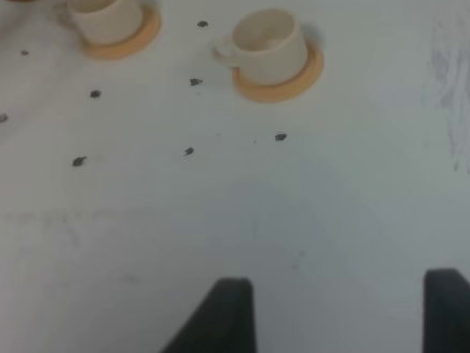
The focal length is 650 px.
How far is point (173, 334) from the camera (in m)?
0.394
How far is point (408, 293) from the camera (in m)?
0.377
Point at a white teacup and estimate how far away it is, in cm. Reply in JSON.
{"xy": [268, 47], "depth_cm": 52.1}
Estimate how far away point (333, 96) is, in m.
0.494
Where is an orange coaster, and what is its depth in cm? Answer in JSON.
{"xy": [120, 50], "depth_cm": 57.5}
